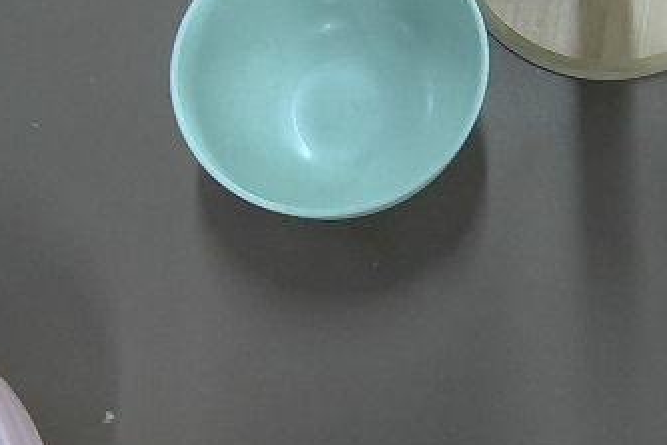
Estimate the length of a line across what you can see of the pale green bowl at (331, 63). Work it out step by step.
Physical span: about 13.4 cm
Opposite edges: (171, 70), (487, 70)
Apparent span = 487 - 171 = 316 px
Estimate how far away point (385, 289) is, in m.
0.42
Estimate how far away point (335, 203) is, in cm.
39.6
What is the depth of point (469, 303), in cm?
41.5
